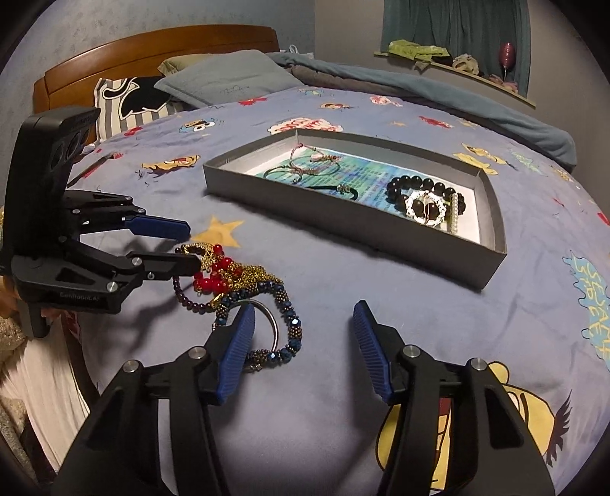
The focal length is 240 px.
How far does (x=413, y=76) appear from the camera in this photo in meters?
0.843

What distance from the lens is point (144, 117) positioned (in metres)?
0.689

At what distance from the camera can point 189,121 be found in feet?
1.915

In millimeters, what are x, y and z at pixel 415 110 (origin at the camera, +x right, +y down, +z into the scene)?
(446, -548, 719)

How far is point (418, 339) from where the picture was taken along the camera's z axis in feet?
0.379

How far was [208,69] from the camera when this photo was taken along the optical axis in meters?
0.753

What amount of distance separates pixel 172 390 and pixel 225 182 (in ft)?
0.673

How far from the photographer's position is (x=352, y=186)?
24.9 cm

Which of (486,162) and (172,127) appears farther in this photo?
(172,127)

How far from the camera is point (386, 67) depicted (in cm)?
161.9

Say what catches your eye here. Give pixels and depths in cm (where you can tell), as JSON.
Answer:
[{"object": "black-and-white striped cushion", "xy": [129, 99], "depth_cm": 64.7}, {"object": "grey pillow", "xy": [228, 82], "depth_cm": 76.8}, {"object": "blue cartoon-print bedspread", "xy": [343, 298], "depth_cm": 14.2}, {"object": "wooden headboard", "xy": [152, 50]}, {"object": "teal blanket", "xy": [438, 91], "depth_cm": 79.6}, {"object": "stiff metal ring", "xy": [267, 315]}]

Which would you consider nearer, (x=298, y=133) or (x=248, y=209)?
(x=248, y=209)

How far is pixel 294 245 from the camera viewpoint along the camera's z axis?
180 millimetres

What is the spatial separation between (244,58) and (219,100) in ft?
1.597

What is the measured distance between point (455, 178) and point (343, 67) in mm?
1173

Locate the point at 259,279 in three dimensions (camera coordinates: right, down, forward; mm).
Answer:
(-29, 20, 159)

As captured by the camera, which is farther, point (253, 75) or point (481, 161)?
point (253, 75)

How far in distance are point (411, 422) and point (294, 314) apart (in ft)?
0.321
